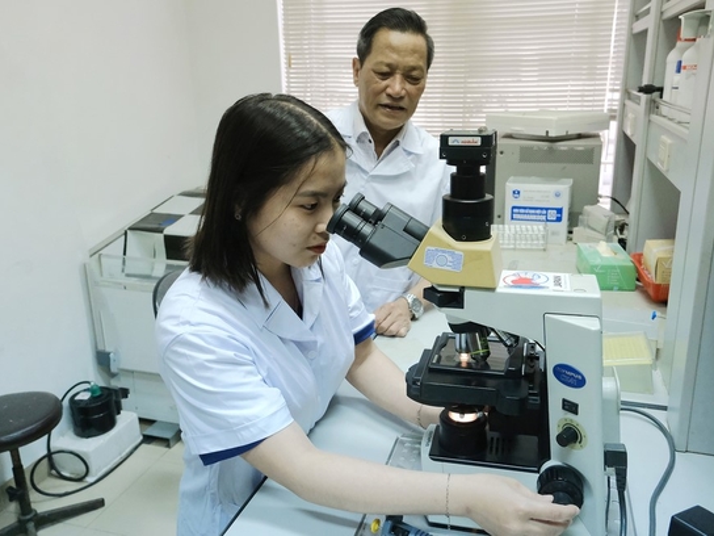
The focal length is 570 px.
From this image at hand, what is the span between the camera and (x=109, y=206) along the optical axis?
2.68m

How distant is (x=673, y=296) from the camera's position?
1.11 m

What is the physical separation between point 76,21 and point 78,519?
198 centimetres

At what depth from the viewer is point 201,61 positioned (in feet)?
10.5

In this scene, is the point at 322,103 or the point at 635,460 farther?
the point at 322,103

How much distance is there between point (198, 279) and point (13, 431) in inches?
52.4

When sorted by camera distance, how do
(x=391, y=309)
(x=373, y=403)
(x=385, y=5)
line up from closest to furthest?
1. (x=373, y=403)
2. (x=391, y=309)
3. (x=385, y=5)

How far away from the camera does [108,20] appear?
2.61 m

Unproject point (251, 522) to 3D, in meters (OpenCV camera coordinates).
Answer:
(-0.16, 0.39, 0.89)

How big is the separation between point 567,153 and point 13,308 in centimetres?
226

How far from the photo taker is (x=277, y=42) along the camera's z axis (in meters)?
3.11

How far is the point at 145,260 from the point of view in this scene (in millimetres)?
2520

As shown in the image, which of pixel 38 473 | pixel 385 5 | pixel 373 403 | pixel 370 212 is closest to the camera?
pixel 370 212

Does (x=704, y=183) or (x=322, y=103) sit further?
(x=322, y=103)

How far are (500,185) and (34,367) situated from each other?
6.68 ft

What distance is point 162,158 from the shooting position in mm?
2997

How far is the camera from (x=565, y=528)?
0.76 meters

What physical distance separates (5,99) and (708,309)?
92.3 inches

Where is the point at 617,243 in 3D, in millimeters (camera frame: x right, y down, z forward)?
(956, -89, 2054)

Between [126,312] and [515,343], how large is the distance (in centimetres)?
208

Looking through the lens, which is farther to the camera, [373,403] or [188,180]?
[188,180]

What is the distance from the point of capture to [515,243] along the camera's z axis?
2.22 m

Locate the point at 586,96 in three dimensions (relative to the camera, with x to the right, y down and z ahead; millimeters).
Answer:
(1156, -865, 2832)
